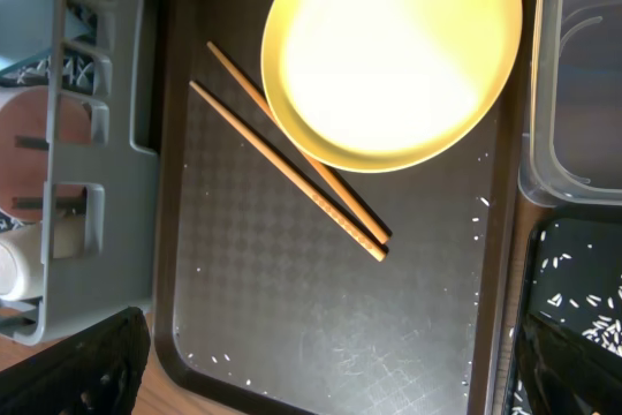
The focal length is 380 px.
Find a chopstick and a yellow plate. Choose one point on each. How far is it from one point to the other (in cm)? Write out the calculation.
Chopstick: pixel (336, 214), depth ≈ 29.3 cm
Yellow plate: pixel (385, 69), depth ≈ 27.7 cm
Gap in the image plane ≈ 11.4 cm
Depth gap = 29.3 − 27.7 = 1.6 cm
Distance = √(gap in the image plane² + depth gap²) = √(11.4² + 1.6²) = 11.5 cm
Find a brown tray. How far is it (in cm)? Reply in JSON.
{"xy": [349, 332], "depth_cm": 29.2}
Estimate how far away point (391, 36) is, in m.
0.275
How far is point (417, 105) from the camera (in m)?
0.268
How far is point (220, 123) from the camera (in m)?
0.339
